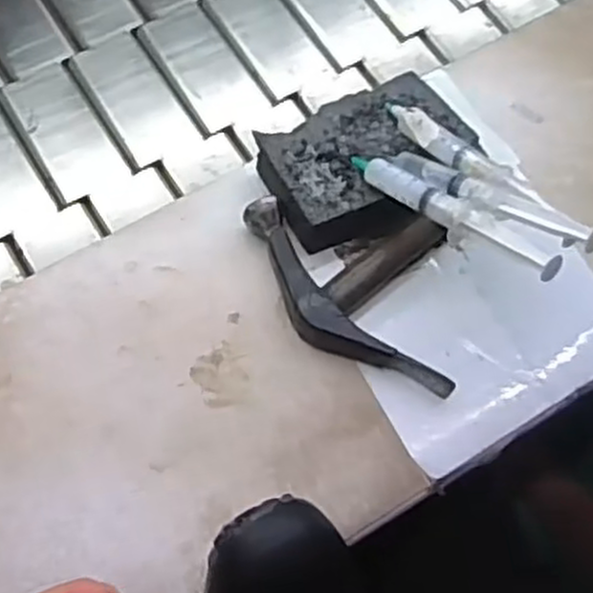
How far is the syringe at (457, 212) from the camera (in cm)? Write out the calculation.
Endpoints: (355, 165), (560, 270)
Actual size ≈ 13.5 cm
Size in pixels = sqrt((560 - 355)^2 + (270 - 165)^2) = 230 px
Focal length ≈ 770 px
Distance = focal length * actual size / size in pixels = 770 * 13.5 / 230 = 45.2 cm
